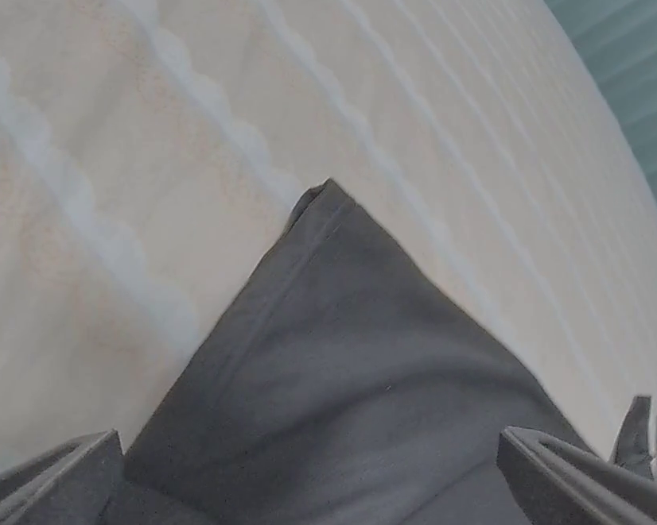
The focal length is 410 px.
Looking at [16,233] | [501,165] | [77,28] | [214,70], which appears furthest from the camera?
[501,165]

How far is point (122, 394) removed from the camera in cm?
12.4

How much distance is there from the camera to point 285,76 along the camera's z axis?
20.9 centimetres

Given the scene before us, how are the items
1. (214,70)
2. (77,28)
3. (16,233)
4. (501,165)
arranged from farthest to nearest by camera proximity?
(501,165), (214,70), (77,28), (16,233)

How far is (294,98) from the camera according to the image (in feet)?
0.69

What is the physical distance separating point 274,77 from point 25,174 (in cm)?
13.3

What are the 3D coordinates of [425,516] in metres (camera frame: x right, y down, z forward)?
(0.047, 0.123, 0.180)

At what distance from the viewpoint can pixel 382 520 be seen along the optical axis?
165 mm

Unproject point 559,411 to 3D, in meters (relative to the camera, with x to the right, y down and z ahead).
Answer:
(0.176, 0.115, 0.285)

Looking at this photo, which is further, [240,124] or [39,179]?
[240,124]

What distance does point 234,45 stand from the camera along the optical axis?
0.631 ft

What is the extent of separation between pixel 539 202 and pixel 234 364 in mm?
349

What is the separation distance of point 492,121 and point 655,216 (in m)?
0.93

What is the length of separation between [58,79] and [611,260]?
0.62 m

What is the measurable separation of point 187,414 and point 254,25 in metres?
0.20

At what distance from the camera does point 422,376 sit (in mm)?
200

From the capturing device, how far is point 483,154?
1.075 feet

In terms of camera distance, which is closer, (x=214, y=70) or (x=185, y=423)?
(x=185, y=423)

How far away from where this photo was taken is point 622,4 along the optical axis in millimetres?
1002

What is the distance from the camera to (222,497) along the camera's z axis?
0.13 metres

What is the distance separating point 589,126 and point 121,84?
80.6cm

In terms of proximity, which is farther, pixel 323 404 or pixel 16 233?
pixel 323 404

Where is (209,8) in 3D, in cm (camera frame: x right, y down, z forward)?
(-6.1, -13.3, 18.8)
